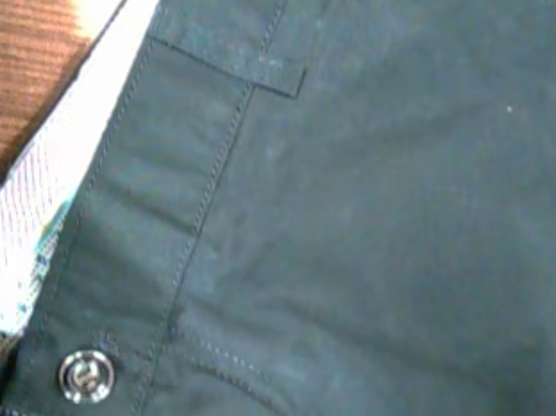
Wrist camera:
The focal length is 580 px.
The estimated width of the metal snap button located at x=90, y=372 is 1.6 centimetres.
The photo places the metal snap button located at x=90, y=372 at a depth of 18.0 centimetres.
